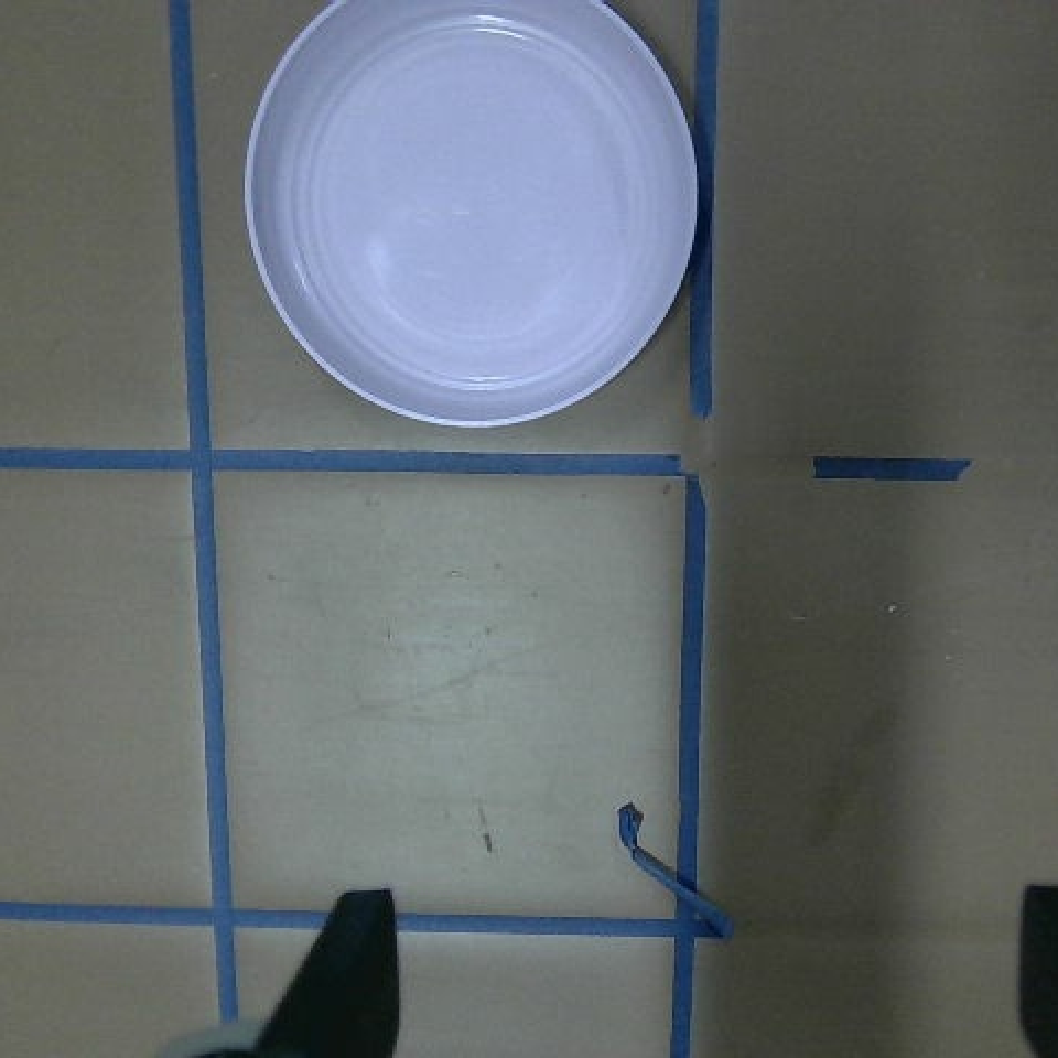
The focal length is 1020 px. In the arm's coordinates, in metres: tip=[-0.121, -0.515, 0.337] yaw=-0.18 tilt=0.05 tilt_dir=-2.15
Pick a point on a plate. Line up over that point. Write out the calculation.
Plate: at (474, 170)
Where the gripper would land: (672, 546)
Offset right in the picture ≈ -0.089 m
Offset up in the picture ≈ 0.176 m
Picture right, in the arm's axes = (cos(yaw), sin(yaw)) = (cos(-0.18), sin(-0.18)) = (0.984, -0.179)
Picture up, in the arm's axes = (-sin(yaw), cos(yaw)) = (0.179, 0.984)
Move = offset right · picture right + offset up · picture up = -0.089 · (0.984, -0.179) + 0.176 · (0.179, 0.984) = (-0.056, 0.189) m
Goal = tip + move = (-0.121, -0.515) + (-0.056, 0.189) = (-0.177, -0.326) m
Distance to move = √((-0.056)² + 0.189²) = 0.197 m
Lined up before moving (within 0.02 m)? 0.197 ≥ 0.02, so no
